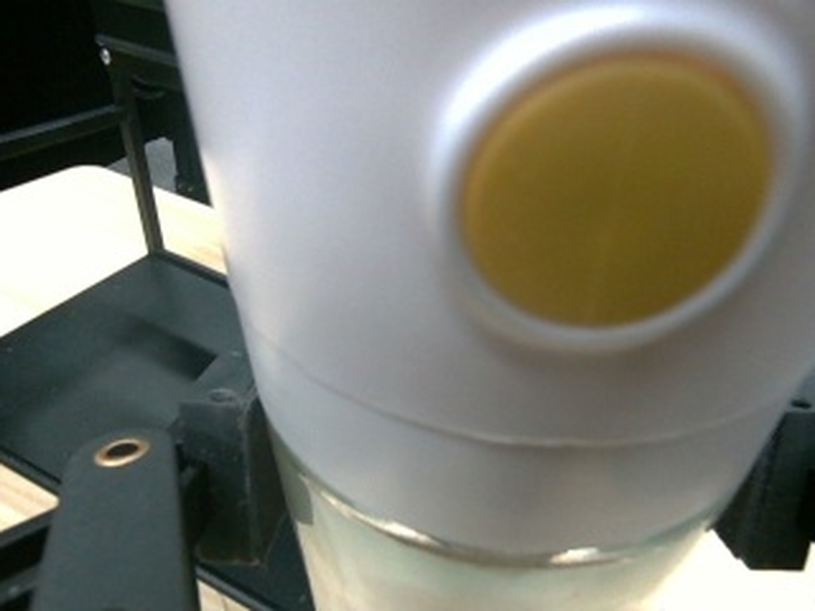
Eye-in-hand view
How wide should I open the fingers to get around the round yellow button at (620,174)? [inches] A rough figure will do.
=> 1 in
